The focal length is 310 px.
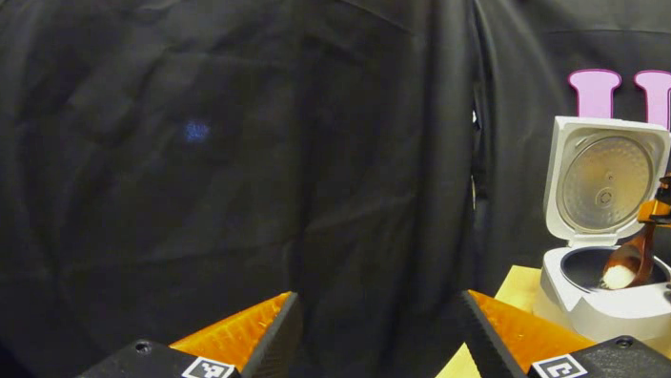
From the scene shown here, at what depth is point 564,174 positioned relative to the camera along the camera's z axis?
40.3cm

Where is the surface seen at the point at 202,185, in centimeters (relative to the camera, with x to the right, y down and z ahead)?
(-16.0, -0.1, 34.1)

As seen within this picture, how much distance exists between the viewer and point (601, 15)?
0.447 meters

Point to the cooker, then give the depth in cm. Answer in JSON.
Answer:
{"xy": [609, 298], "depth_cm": 22.8}

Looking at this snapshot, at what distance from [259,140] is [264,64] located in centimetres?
11.0

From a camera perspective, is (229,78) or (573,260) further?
(573,260)

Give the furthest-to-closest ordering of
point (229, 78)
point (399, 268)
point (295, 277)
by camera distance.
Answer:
point (399, 268) > point (295, 277) > point (229, 78)

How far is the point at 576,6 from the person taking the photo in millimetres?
499

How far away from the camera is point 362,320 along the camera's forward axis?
0.601 m

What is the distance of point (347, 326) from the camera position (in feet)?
1.878

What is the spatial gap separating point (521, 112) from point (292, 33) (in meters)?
0.677

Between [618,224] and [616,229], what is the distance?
0.012 m

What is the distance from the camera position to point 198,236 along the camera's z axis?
347 millimetres

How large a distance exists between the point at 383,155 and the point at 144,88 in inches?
16.62

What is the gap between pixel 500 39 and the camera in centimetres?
68.7

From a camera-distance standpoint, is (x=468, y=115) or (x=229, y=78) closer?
(x=229, y=78)

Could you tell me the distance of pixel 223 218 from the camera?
365 mm

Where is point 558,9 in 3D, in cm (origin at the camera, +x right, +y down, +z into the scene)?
(62.2, -57.7, 54.7)
